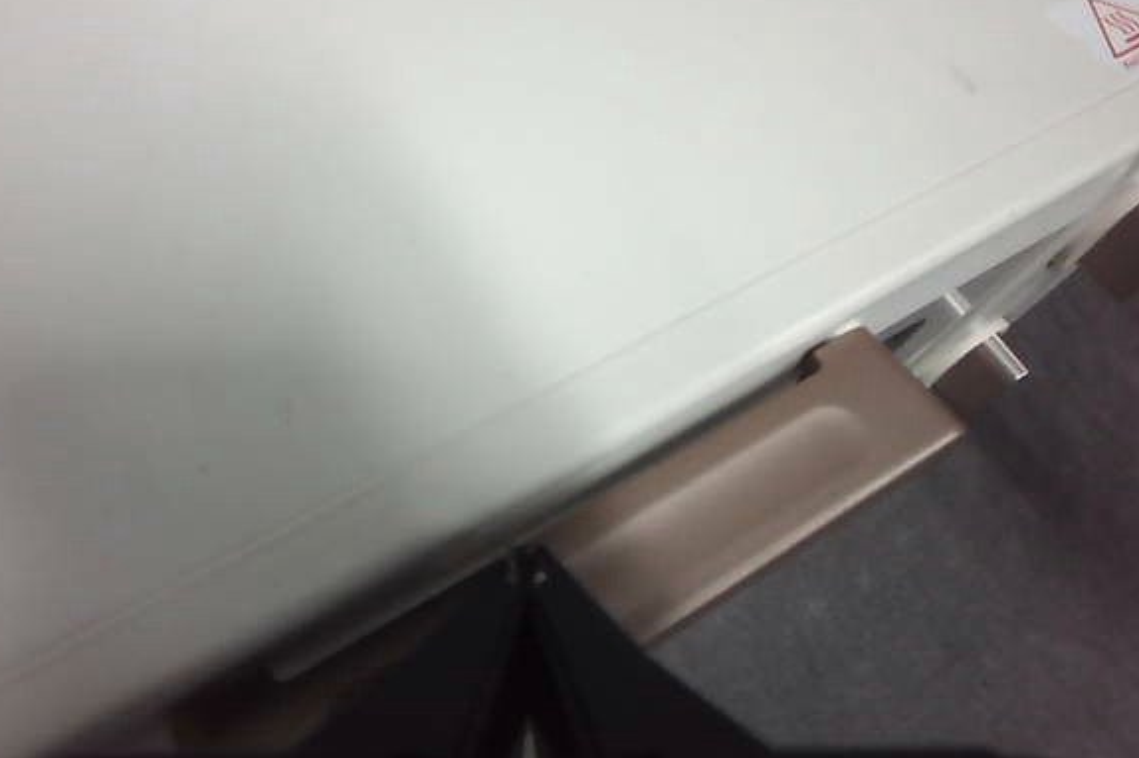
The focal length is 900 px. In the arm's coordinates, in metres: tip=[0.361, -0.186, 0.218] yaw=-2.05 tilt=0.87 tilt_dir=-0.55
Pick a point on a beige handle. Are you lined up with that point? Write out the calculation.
Beige handle: at (702, 517)
Where the gripper would land if lowered vertically: (531, 620)
Gap right in the picture ≈ 0.029 m
Gap up in the picture ≈ 0.021 m
Picture right, in the arm's axes = (cos(yaw), sin(yaw)) = (cos(-2.05), sin(-2.05)) = (-0.461, -0.887)
Picture up, in the arm's axes = (-sin(yaw), cos(yaw)) = (0.887, -0.461)
Move = gap right * picture right + gap up * picture up = 0.029 * (-0.461, -0.887) + 0.021 * (0.887, -0.461) = (0.005, -0.035) m
New position = tip + move = (0.361, -0.186) + (0.005, -0.035) = (0.366, -0.221) m
Length of the move = sqrt(0.005^2 + (-0.035)^2) = 0.035 m
Lined up (within 0.02 m)? 0.035 >= 0.02, so no
